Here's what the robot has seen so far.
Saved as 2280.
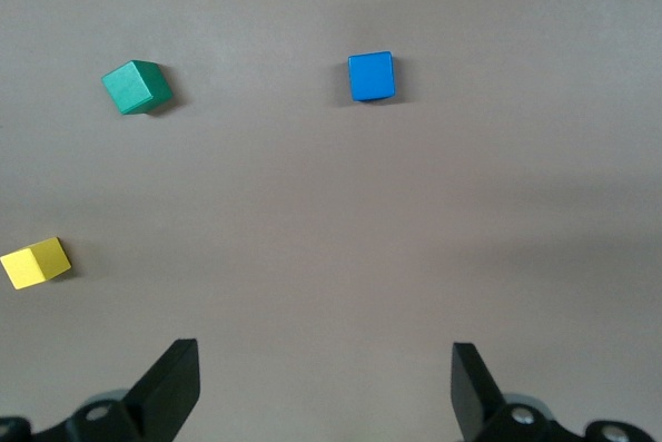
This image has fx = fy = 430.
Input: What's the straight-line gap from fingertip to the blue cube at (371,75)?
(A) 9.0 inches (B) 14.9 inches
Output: (B) 14.9 inches
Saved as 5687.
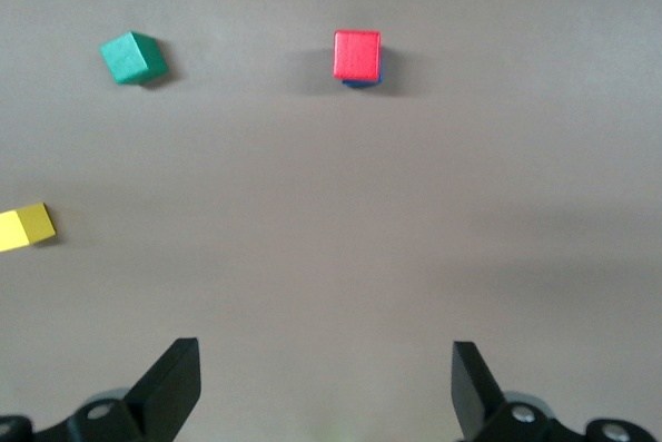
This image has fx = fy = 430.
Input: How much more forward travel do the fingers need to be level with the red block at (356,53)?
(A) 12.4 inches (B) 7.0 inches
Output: (A) 12.4 inches
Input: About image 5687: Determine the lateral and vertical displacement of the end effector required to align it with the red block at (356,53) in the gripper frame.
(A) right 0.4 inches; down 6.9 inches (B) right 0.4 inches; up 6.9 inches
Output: (B) right 0.4 inches; up 6.9 inches
